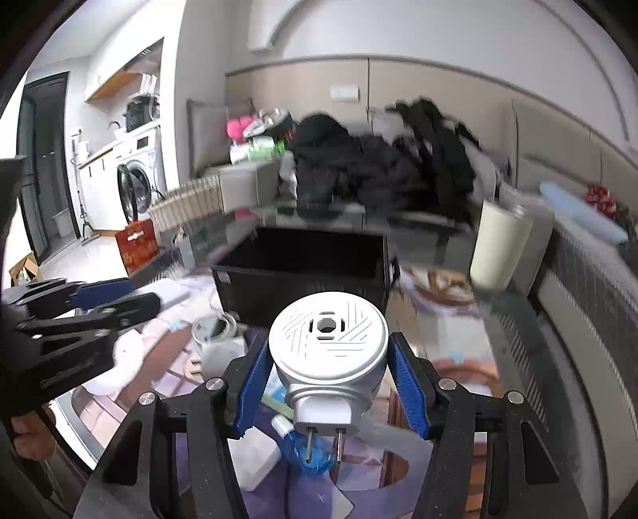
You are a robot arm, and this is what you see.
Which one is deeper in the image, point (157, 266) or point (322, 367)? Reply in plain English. Comparing how far point (322, 367) and point (157, 266) are from the camera, the farther is point (157, 266).
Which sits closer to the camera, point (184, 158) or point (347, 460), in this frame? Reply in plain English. In the depth comparison of point (184, 158) and point (347, 460), the closer one is point (347, 460).
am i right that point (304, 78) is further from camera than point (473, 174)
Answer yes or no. Yes
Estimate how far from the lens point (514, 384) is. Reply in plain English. The depth of point (514, 384) is 18.4 centimeters.
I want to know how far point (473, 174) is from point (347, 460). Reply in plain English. The Euclidean distance from point (473, 174) to point (347, 460) measures 95.0 centimeters.
